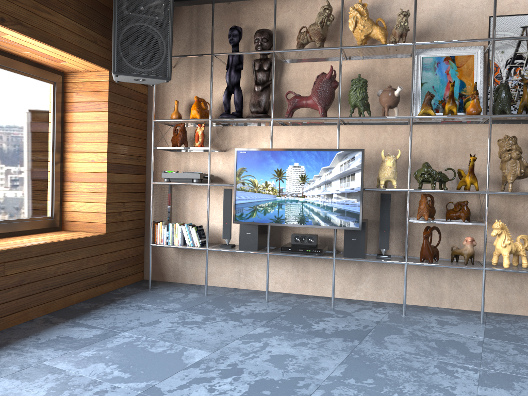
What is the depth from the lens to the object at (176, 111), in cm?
428.0
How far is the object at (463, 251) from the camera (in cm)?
359.2
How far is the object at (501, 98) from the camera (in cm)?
353.3
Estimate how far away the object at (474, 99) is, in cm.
357.0
